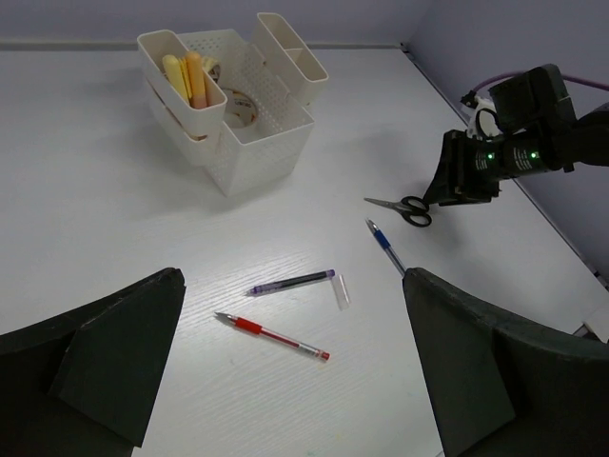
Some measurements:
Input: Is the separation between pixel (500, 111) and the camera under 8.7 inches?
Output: No.
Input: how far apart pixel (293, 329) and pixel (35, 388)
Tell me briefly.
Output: The estimated distance from pixel (35, 388) to pixel (293, 329) is 14.6 inches.
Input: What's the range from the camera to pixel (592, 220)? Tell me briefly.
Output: From the lens, pixel (592, 220) is about 28.4 inches away.
